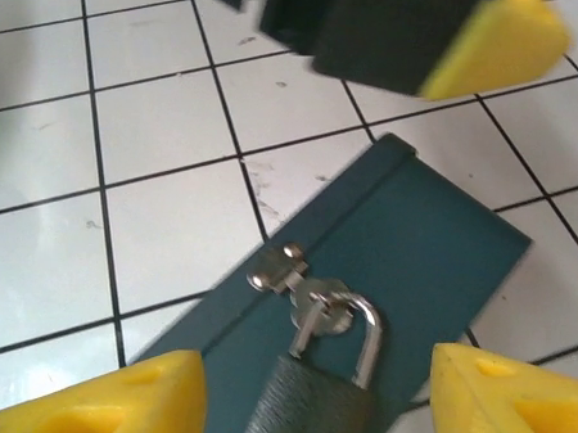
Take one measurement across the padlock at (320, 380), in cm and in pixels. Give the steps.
Real span ≈ 3.2 cm
Opposite edges: (278, 361), (374, 404)
Span in the image = √((374 − 278)² + (404 − 361)²) = 105 px
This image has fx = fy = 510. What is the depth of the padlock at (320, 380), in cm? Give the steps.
Distance from the camera = focal length × real span / span in the image = 510 × 3.2 / 105 = 15.5 cm
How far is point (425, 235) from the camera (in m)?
0.197
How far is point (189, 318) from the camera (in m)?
0.180
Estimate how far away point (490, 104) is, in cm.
41.1
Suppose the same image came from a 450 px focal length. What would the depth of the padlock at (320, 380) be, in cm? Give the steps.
Distance from the camera = focal length × real span / span in the image = 450 × 3.2 / 105 = 13.7 cm
